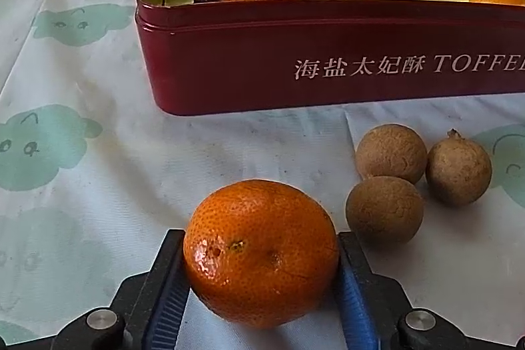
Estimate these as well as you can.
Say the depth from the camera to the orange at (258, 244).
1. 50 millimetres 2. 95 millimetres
2
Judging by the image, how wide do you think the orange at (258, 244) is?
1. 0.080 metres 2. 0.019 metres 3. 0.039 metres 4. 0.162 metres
3
